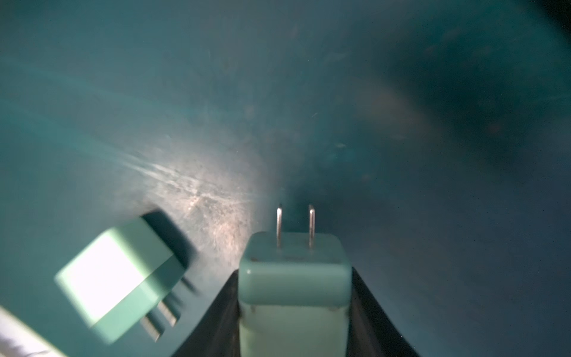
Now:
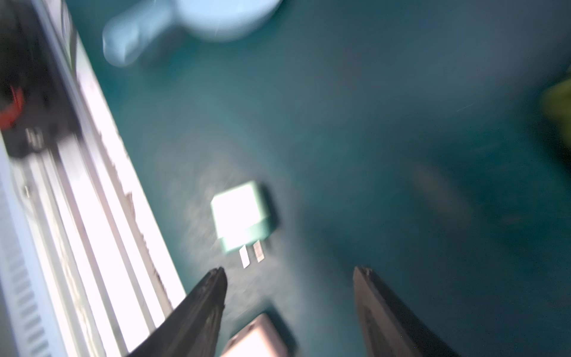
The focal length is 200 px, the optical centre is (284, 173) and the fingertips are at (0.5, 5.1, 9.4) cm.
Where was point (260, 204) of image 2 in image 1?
[142, 251]
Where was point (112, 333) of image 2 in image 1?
out of view
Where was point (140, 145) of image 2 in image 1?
out of view
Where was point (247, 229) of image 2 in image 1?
[128, 301]
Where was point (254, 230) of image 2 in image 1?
[144, 293]
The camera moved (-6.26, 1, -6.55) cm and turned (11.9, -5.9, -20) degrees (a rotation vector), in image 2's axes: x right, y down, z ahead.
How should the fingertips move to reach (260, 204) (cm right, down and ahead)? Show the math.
Match in image 1: (142, 251)
Lens distortion: small
With the camera's turn undone = (142, 251) rotated by (-11.9, 5.9, 20) degrees = (137, 242)
Disparity in x = 137 - 260 = -123 px
Pixels from centre = 137 - 284 = -147 px
Depth = (focal length × move right - pixels from centre × move ahead) / disparity = (200 × (-6.26) - (-147) × (-6.55)) / (-123) = (-1252 - 962.85) / (-123) = -2214.85 / (-123) = 18.0 cm
Right of the camera = (x - centre x) × depth / focal length = (260 - 284) × 18.0 / 200 = -2.2 cm
Down from the camera = (y - centre y) × depth / focal length = (204 - 173) × 18.0 / 200 = 2.8 cm
Offset = (right, down, depth) - fingertips = (-2.2, 2.8, 18.0) - (0.5, 5.1, 9.4) = (-2.7, -2.3, 8.6) cm
Between the fingers? no
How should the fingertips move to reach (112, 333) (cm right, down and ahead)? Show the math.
Match in image 1: out of view, so can't triangulate
Estimated depth ≈ 18.7 cm
Right of the camera ≈ -16.1 cm
Down from the camera ≈ 14.0 cm
Offset = (right, down, depth) - fingertips = (-16.1, 14.0, 18.7) - (0.5, 5.1, 9.4) = (-16.6, 8.9, 9.3) cm
Between the fingers? no
